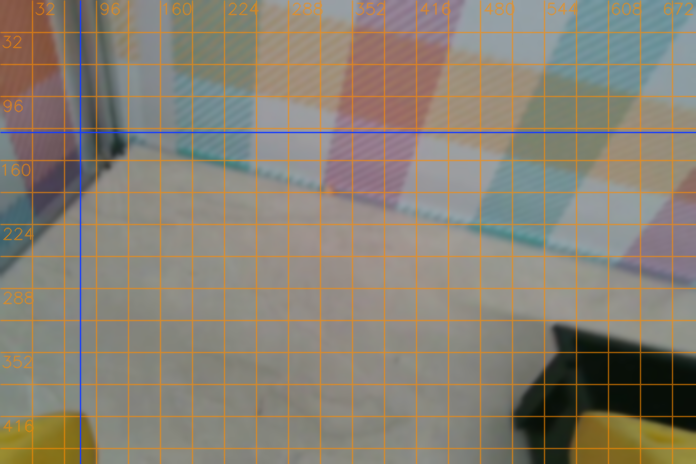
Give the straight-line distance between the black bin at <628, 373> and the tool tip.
0.316 m.
